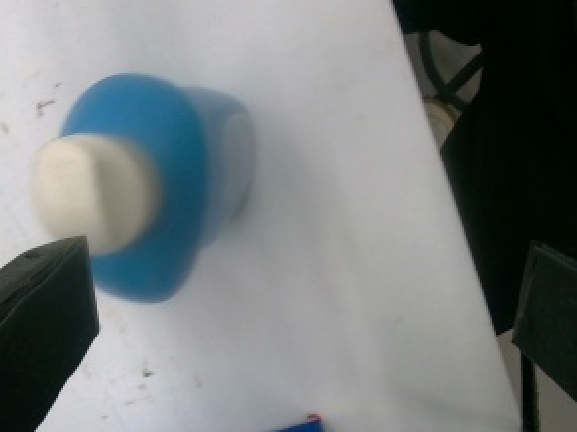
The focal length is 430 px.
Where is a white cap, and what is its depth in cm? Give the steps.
Location: (94, 175)
Edge pixels: (32, 194), (157, 194)
Size in the image = 157 - 32 = 125 px
Physical size ≈ 3.2 cm
Distance from the camera = focal length · physical size / size in the image = 430 · 3.2 / 125 = 11.0 cm
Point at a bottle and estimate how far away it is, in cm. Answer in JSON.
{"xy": [143, 171], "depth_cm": 11.9}
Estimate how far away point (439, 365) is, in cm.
31.9
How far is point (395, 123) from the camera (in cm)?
28.6
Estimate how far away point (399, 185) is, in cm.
29.4
